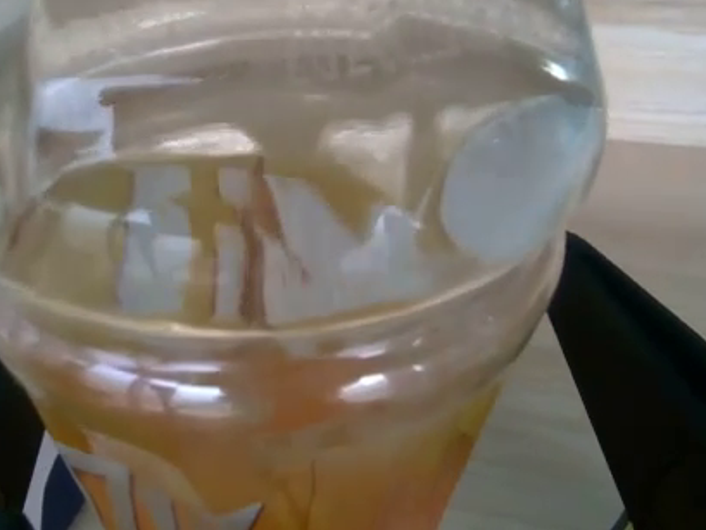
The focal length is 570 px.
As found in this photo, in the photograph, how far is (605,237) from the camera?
0.32 m

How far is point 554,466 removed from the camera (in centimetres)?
20.8

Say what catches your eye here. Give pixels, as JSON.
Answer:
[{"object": "bottle", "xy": [259, 302]}]

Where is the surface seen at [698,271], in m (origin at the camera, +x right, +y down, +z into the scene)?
(0.162, 0.003, 0.294)

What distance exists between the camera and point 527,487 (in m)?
0.20

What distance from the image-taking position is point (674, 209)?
33.7 cm

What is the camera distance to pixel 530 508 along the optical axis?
0.20 metres

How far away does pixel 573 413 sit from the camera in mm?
226

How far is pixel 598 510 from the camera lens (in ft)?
0.65

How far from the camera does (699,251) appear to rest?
0.31 meters
